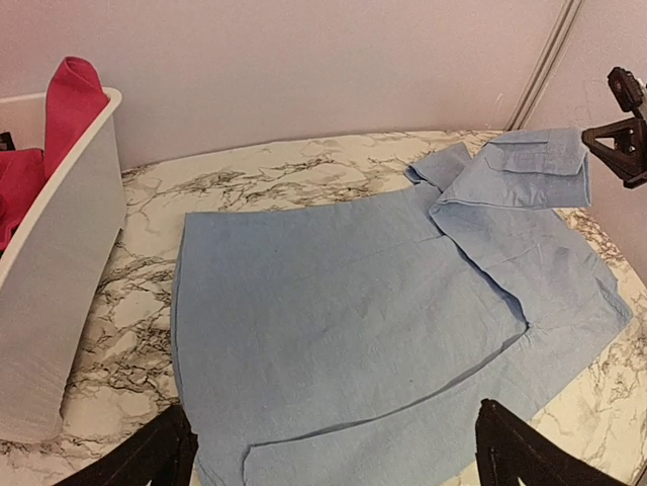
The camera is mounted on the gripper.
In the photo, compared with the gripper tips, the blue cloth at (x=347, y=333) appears higher.
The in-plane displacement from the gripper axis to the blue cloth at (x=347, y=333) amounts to 0.016m right and 0.131m down.
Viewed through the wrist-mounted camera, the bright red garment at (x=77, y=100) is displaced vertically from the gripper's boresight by 0.115m up.
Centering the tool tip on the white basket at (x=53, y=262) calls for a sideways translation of 0.218m left.
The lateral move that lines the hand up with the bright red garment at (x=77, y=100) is 0.244m left.
